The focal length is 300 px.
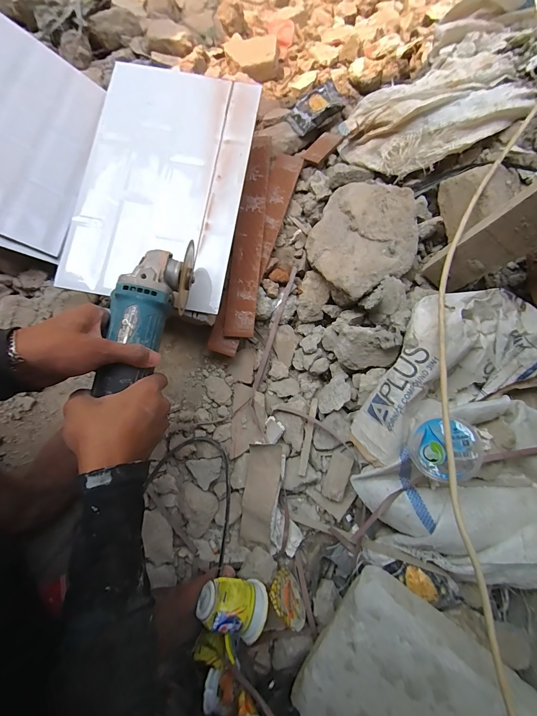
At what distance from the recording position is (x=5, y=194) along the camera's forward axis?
46.2 centimetres

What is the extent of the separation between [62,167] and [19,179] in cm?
7.3

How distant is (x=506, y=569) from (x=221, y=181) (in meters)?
0.665

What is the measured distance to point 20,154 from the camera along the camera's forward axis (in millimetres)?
482

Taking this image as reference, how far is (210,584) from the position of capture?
1.385ft

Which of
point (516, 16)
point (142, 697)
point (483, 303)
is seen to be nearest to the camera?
point (142, 697)

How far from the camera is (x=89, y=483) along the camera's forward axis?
26.5 cm

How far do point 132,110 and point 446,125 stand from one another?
494 millimetres

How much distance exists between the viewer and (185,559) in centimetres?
51.0

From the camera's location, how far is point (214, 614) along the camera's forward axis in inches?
15.98

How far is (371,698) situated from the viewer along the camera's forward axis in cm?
34.6

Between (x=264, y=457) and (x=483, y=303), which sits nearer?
(x=483, y=303)

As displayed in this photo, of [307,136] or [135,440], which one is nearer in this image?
[135,440]

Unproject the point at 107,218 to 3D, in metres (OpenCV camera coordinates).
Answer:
(-0.253, -0.219, 0.469)

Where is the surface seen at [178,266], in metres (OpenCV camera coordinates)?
(-0.119, -0.120, 0.393)

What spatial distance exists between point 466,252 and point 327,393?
0.898 ft

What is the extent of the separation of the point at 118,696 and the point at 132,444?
0.616ft

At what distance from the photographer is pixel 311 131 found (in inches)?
23.50

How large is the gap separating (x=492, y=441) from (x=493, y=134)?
1.453 ft

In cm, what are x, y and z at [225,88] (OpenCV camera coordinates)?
(-7.0, -44.4, 49.2)

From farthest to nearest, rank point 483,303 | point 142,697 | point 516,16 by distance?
point 516,16, point 483,303, point 142,697

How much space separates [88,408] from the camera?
30.4cm

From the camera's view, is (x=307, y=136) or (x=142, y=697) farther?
(x=307, y=136)
